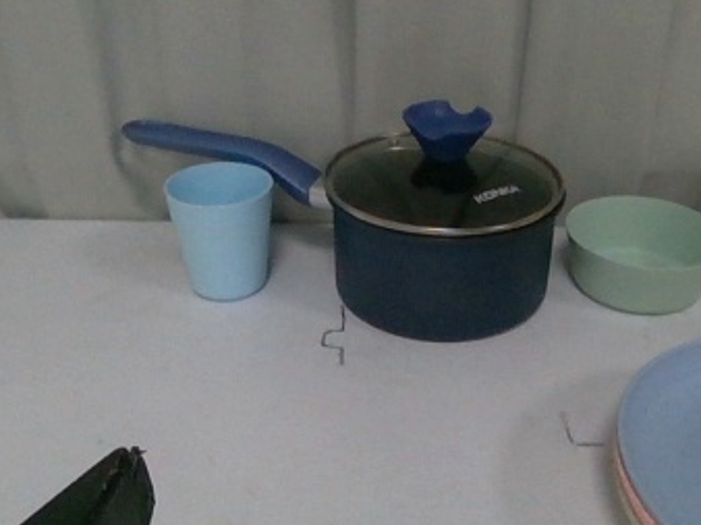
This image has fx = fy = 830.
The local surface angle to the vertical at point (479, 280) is 9 degrees.
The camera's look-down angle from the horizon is 29 degrees.
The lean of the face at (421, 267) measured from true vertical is 8 degrees.
